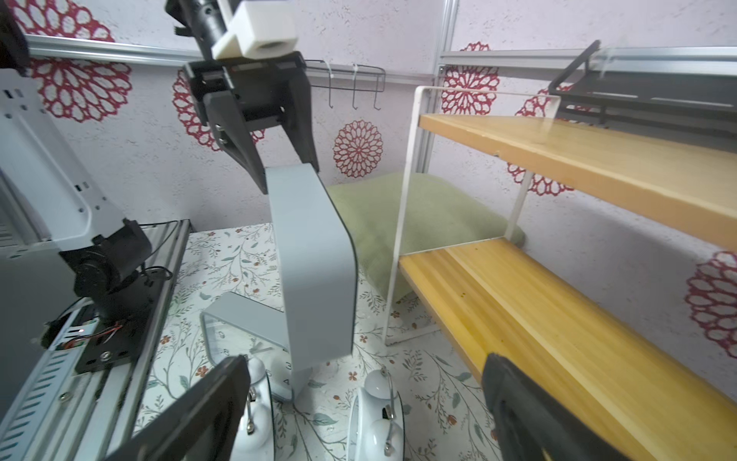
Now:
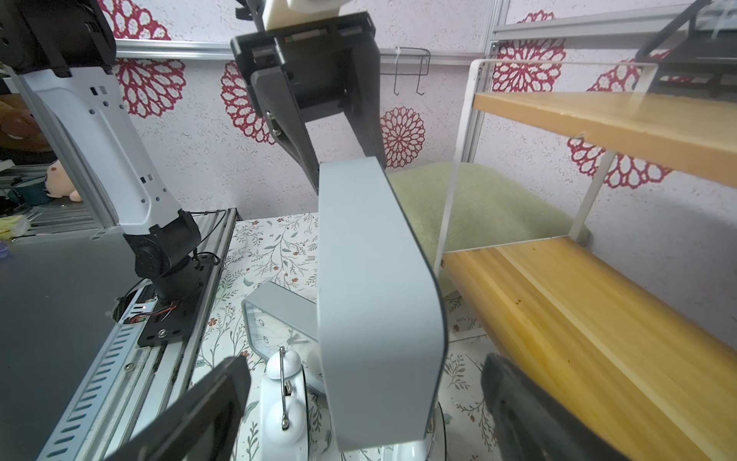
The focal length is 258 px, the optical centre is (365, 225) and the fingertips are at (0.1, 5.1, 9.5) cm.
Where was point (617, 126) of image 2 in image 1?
[520, 148]
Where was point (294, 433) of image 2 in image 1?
[260, 437]
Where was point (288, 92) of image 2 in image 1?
[236, 110]
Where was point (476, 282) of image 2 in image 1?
[428, 280]
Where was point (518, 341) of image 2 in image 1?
[463, 328]
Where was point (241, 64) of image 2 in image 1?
[193, 85]
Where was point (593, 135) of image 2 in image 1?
[504, 154]
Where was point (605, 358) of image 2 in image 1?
[530, 336]
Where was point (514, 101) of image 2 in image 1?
[449, 123]
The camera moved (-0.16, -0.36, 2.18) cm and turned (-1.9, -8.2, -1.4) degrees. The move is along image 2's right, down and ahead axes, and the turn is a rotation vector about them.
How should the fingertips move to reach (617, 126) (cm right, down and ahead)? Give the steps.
In image 1: (520, 148)
Lens distortion: small
With the camera's turn undone = (520, 148) rotated by (1.9, 8.2, 1.4) degrees = (580, 134)
Disparity in x = 580 - 617 = -37 px
Pixels from centre = 580 - 365 = 215 px
Depth = (focal length * move right - pixels from centre * move ahead) / disparity = (258 * (-0.16) - 215 * 2.18) / (-37) = (-41.28 - 468.7) / (-37) = -509.98 / (-37) = 13.8 cm
Right of the camera: about 13.5 cm
Down from the camera: about -5.0 cm
From the fingertips = (right, down, depth) - fingertips = (13.5, -5.0, 13.8) - (0.1, 5.1, 9.5) = (13.4, -10.1, 4.3) cm
Would the fingertips close on that exact spot? no
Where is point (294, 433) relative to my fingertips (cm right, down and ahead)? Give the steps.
In image 1: (260, 437)
Lens distortion: small
With the camera's turn undone = (260, 437) rotated by (1.9, 8.2, 1.4) degrees = (298, 412)
Disparity in y = 412 - 433 = -21 px
Pixels from centre = 412 - 225 = 187 px
Depth = (focal length * move down - pixels from centre * move ahead) / disparity = (258 * (-0.36) - 187 * 2.18) / (-21) = (-92.88 - 407.66) / (-21) = -500.54 / (-21) = 23.8 cm
Right of the camera: about -6.6 cm
Down from the camera: about 17.9 cm
From the fingertips = (right, down, depth) - fingertips = (-6.6, 17.9, 23.8) - (0.1, 5.1, 9.5) = (-6.7, 12.8, 14.3) cm
Would the fingertips close on that exact spot? no
